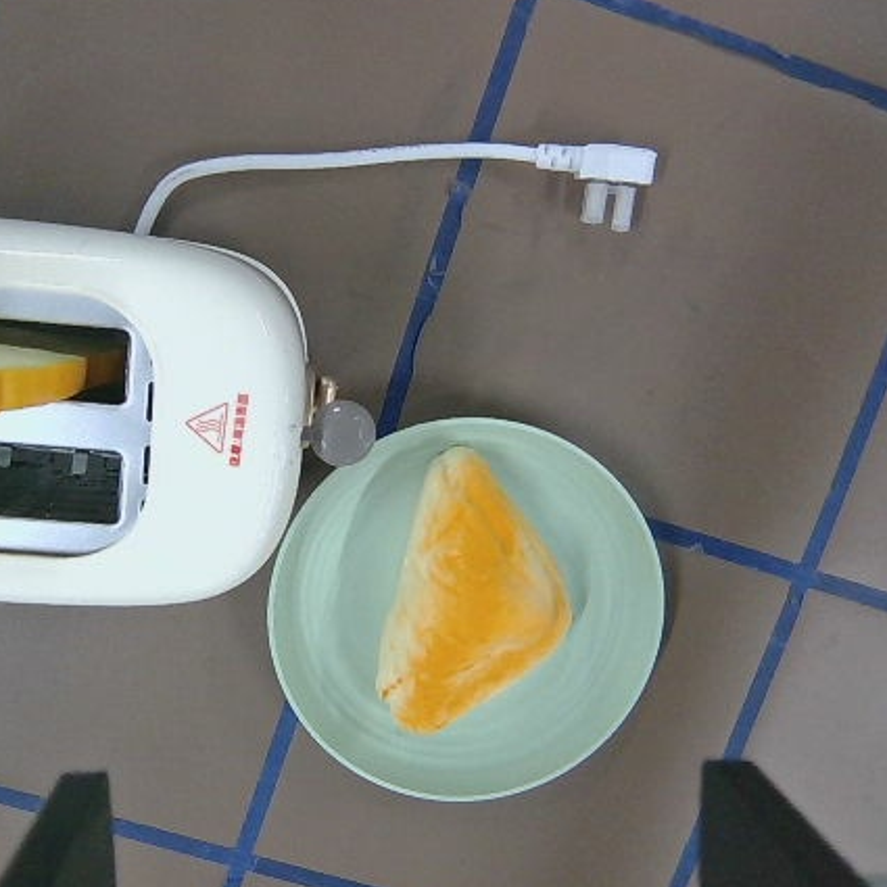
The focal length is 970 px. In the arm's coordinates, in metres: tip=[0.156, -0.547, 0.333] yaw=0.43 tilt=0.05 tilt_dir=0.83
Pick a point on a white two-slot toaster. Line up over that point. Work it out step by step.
White two-slot toaster: pixel (209, 531)
Where the gripper would land: (323, 495)
Error right in the picture ≈ -0.045 m
Error up in the picture ≈ 0.011 m (measured parallel to the ground, though from here the point appears below the landing spot)
Picture right, in the arm's axes = (cos(yaw), sin(yaw)) = (cos(0.43), sin(0.43)) = (0.909, 0.417)
Picture up, in the arm's axes = (-sin(yaw), cos(yaw)) = (-0.417, 0.909)
Move = error right × picture right + error up × picture up = -0.045 × (0.909, 0.417) + 0.011 × (-0.417, 0.909) = (-0.045, -0.009) m
New position = tip + move = (0.156, -0.547) + (-0.045, -0.009) = (0.111, -0.556) m
Length of the move = √((-0.045)² + (-0.009)²) = 0.046 m
Lined up before moving (within 0.02 m)? 0.046 ≥ 0.02, so no
